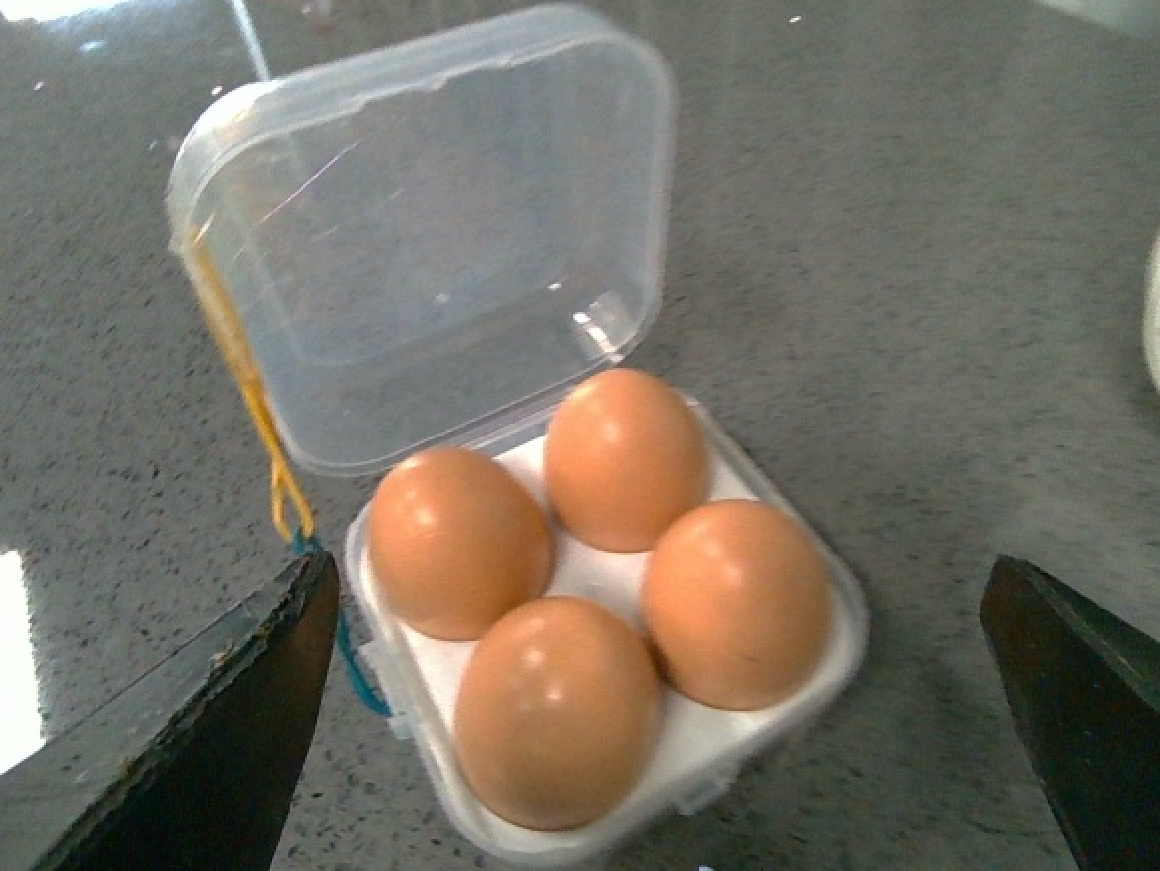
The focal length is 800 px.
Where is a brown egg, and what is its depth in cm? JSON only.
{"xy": [554, 708], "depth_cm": 14.7}
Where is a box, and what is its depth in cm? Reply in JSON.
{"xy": [833, 652], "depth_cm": 17.4}
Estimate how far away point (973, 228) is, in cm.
33.4
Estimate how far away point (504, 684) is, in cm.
15.1
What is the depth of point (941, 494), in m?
0.244
